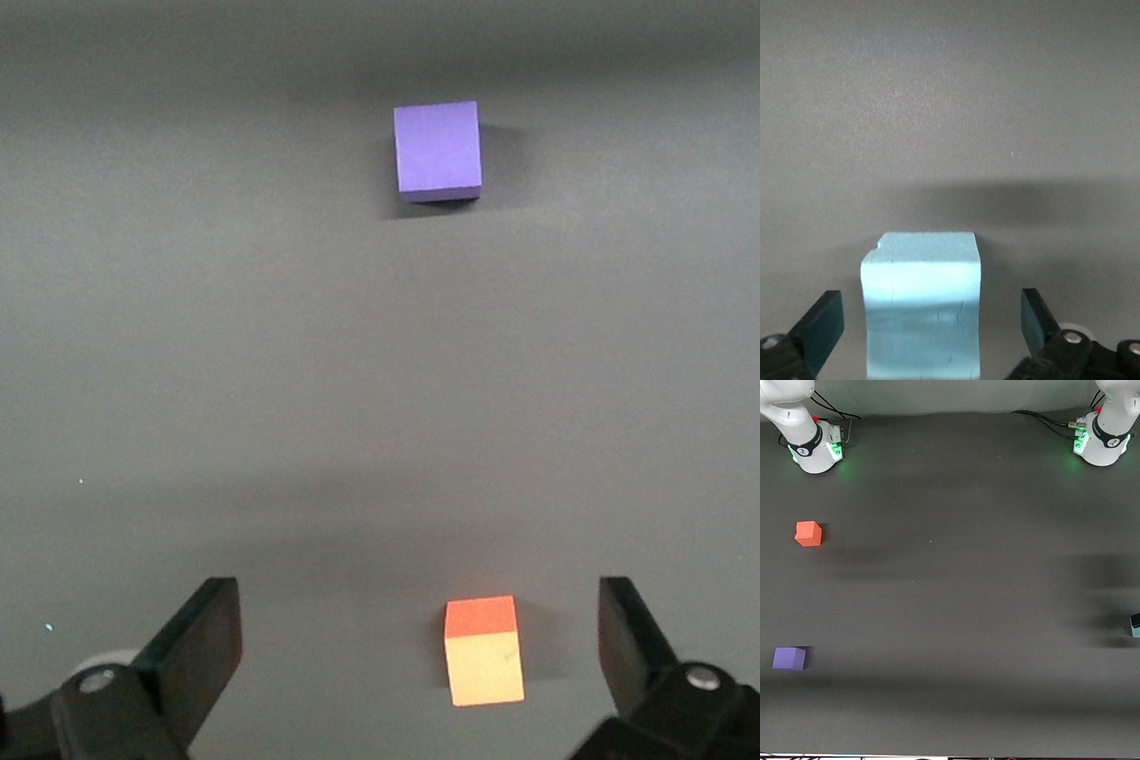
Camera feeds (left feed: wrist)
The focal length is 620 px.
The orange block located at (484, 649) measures 2.4 inches across.
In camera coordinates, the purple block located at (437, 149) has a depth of 17.5 inches.
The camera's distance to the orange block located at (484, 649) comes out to 19.9 inches.
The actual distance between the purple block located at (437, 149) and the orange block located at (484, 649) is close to 15.6 inches.
